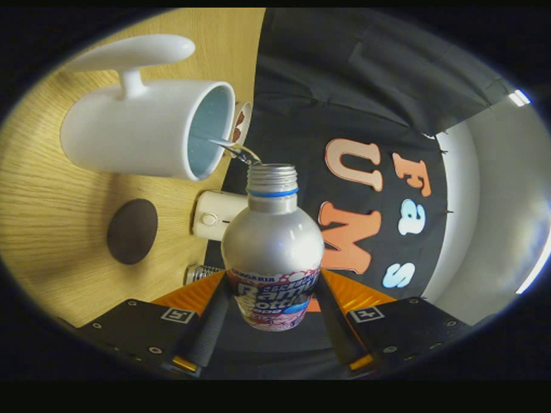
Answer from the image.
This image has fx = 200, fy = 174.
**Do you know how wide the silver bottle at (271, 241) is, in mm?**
60 mm

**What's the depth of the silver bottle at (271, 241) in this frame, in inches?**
4.0 in

